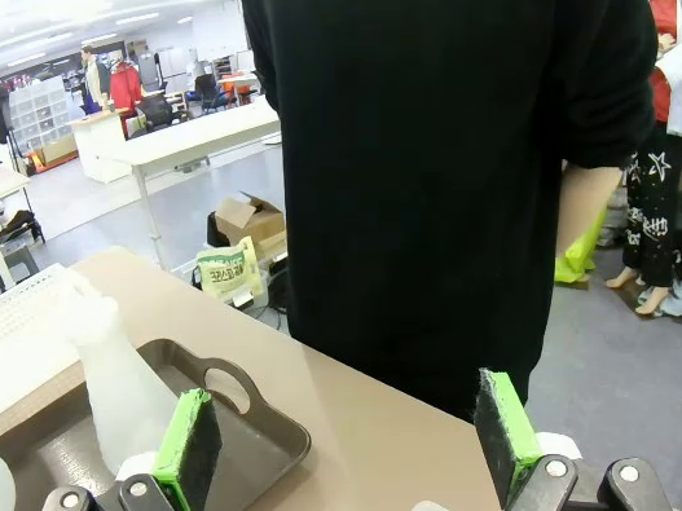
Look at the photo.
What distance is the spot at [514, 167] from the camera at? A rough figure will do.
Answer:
around 39 centimeters
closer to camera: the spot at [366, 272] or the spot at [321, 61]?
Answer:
the spot at [321, 61]
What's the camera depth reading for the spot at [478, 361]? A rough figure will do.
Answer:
around 48 centimeters
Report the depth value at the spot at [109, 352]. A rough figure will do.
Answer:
around 34 centimeters
